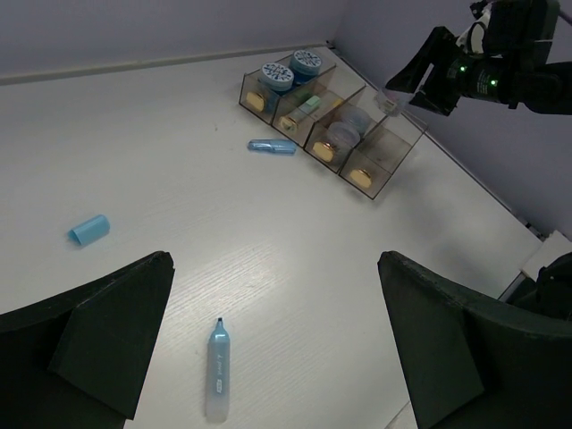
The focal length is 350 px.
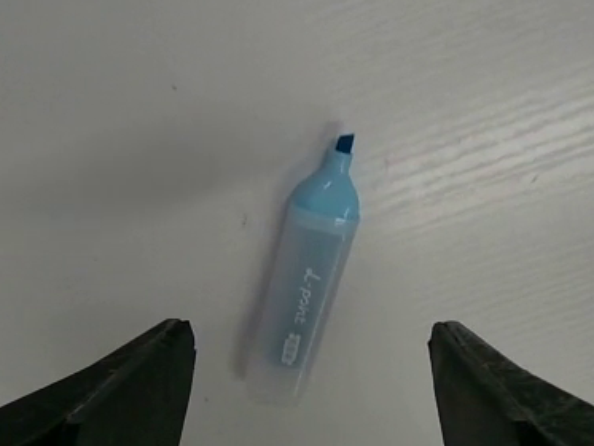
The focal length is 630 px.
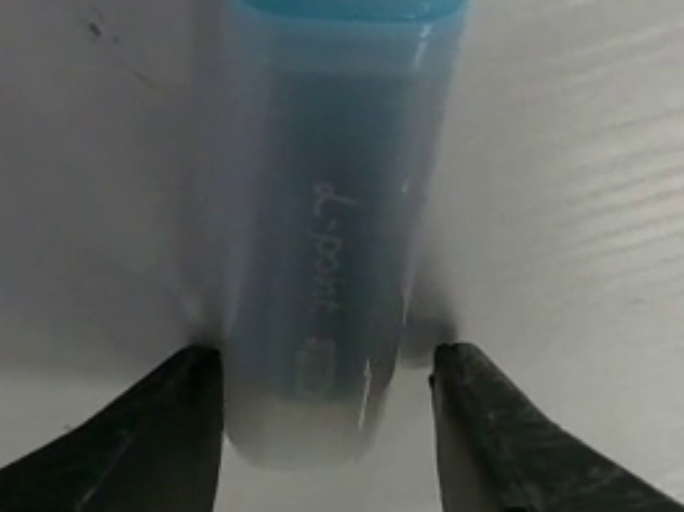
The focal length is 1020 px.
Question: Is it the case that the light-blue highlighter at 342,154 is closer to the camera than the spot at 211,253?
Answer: yes

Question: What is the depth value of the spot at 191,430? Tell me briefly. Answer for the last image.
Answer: Close to 12.5 cm.

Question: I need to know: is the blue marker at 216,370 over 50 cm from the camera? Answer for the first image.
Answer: no

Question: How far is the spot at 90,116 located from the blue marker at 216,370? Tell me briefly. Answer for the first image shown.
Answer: 42.8 cm or so.

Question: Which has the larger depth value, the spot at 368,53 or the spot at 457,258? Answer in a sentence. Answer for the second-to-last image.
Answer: The spot at 457,258 is the farther one.

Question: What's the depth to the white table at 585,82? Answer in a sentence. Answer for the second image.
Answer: The depth is 19.8 cm.

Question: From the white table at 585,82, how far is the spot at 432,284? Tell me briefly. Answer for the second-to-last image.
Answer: Around 8.4 cm, point to point.

